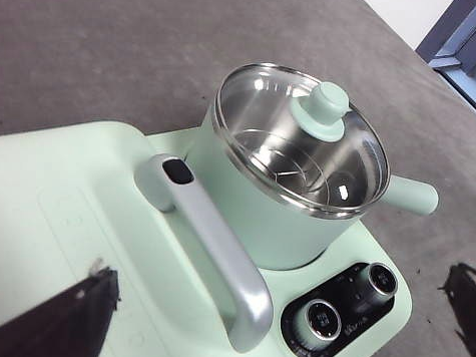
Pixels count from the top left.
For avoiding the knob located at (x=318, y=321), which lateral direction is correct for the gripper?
left
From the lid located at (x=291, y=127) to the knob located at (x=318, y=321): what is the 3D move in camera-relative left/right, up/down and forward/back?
right: 2.0 centimeters, down: 14.7 centimeters, back: 2.5 centimeters
